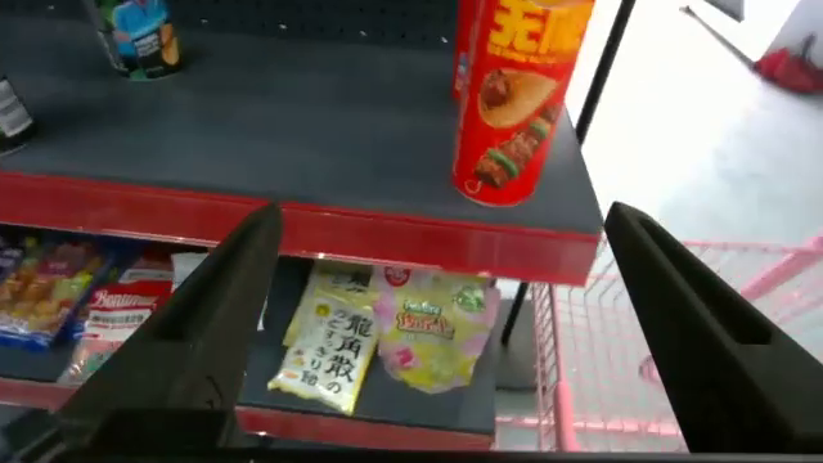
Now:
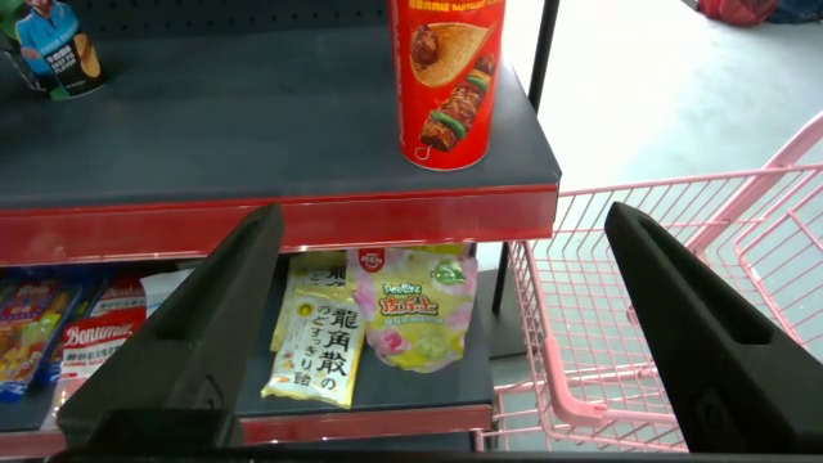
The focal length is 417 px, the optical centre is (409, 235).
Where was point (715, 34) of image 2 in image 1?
[768, 96]
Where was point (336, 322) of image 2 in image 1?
[350, 327]
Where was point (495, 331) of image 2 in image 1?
[502, 362]
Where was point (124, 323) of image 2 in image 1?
[149, 294]
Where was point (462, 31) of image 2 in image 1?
[533, 81]
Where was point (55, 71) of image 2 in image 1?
[139, 55]
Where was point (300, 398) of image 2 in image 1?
[304, 396]
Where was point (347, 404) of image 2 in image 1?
[349, 411]
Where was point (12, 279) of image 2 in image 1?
[52, 236]
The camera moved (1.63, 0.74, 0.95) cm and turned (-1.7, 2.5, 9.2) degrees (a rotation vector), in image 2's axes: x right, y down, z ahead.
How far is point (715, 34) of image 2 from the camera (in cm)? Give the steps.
In image 1: (768, 96)
Lens distortion: small
Corrected for the turn = (768, 96) rotated by (1.7, -2.5, -9.2) degrees = (715, 34)
Disparity in x = 715 − 715 = 0 px, too small to triangulate
Depth ≈ 251.0 cm
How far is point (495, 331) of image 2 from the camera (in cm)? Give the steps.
In image 1: (502, 362)
Lens distortion: small
Corrected for the turn = (502, 362) rotated by (1.7, -2.5, -9.2) degrees = (500, 333)
Disparity in x = 500 − 495 = 5 px, too small to triangulate
Depth ≈ 122.3 cm
